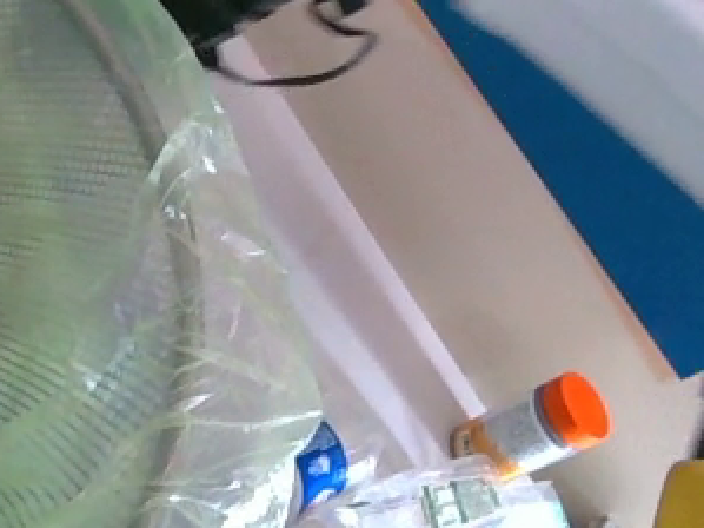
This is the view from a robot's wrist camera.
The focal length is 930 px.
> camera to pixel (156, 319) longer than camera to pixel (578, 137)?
no
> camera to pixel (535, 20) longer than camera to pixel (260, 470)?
yes
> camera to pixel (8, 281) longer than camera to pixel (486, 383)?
no
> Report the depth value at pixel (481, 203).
~0.830 meters
